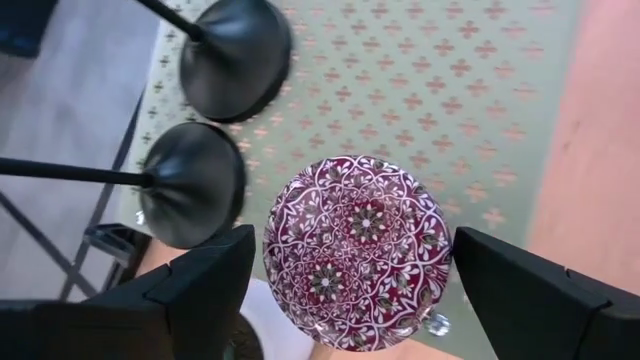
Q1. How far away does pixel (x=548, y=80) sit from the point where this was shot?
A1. 12.1 centimeters

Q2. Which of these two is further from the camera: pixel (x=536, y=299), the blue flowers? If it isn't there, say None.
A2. None

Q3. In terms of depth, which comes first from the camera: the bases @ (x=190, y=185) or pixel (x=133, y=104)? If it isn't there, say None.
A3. The bases @ (x=190, y=185)

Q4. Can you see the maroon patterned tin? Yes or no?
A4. Yes

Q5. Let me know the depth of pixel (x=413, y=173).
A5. 13.7 centimeters

